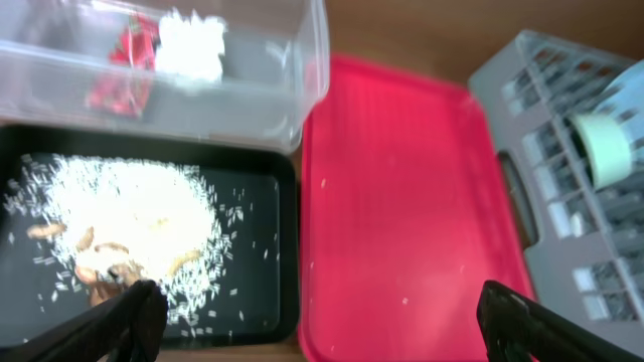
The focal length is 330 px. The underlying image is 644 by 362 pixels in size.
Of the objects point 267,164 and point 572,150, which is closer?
point 267,164

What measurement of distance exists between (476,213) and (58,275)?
46.6cm

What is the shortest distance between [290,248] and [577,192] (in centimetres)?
35.4

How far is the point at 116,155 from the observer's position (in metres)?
0.32

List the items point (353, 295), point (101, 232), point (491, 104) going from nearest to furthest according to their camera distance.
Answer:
point (101, 232) → point (353, 295) → point (491, 104)

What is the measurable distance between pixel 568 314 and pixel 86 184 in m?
0.55

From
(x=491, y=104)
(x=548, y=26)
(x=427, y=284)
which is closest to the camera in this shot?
(x=427, y=284)

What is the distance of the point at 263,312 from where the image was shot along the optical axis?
0.31m

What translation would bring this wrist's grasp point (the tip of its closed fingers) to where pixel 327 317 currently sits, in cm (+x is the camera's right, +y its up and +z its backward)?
(0.6, -10.2, -23.2)

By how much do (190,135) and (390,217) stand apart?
9.88 inches

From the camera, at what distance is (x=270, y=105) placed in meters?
0.32

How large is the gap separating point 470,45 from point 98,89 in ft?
1.99

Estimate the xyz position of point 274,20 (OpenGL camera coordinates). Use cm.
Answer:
(-6.3, 21.2, -42.7)

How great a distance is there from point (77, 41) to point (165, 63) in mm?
110

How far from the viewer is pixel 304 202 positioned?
363 mm

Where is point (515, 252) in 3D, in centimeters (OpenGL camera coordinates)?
(25.2, -9.3, -42.3)

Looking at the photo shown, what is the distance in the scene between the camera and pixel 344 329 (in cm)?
32.8

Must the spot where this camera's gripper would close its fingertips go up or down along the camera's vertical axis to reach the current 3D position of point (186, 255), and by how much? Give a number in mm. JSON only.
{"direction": "down", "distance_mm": 36}

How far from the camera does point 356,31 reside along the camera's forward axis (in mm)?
526

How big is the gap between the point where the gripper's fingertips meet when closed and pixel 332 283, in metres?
0.26

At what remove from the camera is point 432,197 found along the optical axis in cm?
43.1

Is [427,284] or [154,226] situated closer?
[154,226]

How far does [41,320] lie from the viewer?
0.26 meters

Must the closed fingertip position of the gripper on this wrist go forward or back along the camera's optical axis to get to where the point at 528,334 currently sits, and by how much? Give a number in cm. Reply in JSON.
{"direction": "back", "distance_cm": 2.3}

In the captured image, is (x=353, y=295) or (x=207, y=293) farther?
(x=353, y=295)

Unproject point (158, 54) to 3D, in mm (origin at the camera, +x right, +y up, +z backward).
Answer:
(-183, 142, -362)

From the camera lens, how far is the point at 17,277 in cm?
26.3
